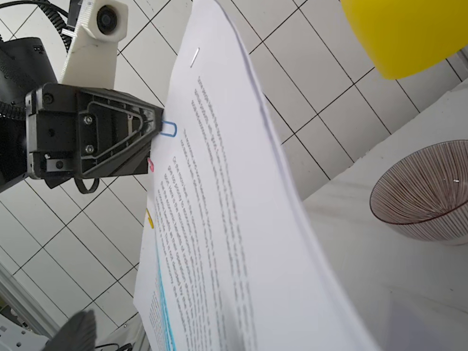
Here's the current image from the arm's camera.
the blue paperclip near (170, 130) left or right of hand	Left.
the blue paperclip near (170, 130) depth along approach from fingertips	4.8 in.
